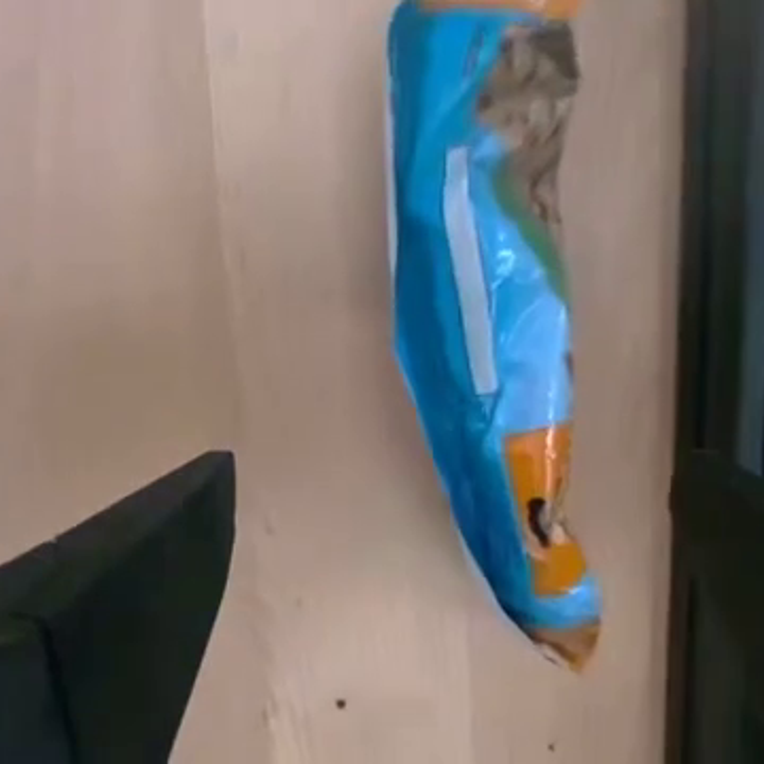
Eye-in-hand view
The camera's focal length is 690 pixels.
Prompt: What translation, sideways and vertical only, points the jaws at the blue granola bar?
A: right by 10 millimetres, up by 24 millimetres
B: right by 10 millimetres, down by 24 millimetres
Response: A

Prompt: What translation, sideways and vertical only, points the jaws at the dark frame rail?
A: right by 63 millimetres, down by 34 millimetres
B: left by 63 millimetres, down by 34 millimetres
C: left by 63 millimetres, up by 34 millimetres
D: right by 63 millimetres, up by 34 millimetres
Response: D

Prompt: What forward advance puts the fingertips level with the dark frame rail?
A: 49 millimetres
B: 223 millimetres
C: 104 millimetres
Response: A

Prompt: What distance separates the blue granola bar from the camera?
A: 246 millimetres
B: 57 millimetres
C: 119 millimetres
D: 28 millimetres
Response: C

